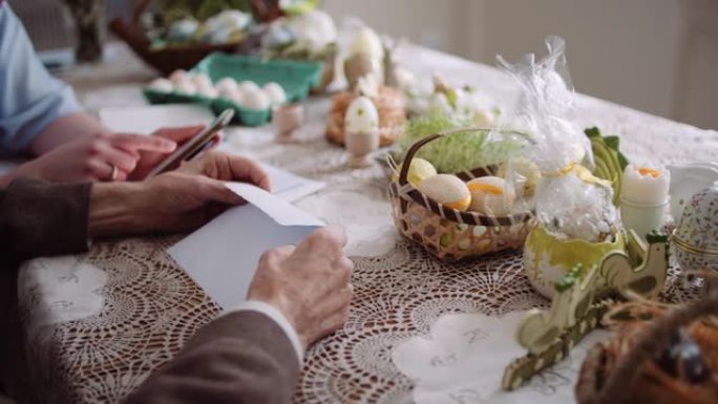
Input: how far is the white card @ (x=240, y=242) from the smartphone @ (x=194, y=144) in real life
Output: Roughly 20.9 centimetres in a straight line.
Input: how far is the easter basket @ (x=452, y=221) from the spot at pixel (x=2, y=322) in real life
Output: Roughly 53.3 centimetres in a straight line.
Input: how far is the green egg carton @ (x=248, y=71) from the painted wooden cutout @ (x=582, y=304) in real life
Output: Roughly 98.0 centimetres in a straight line.
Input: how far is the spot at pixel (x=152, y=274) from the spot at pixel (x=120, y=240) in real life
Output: Roughly 9.8 centimetres in a straight line.
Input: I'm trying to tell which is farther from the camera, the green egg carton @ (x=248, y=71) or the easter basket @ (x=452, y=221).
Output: It would be the green egg carton.
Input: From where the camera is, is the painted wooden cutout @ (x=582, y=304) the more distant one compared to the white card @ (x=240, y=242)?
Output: No
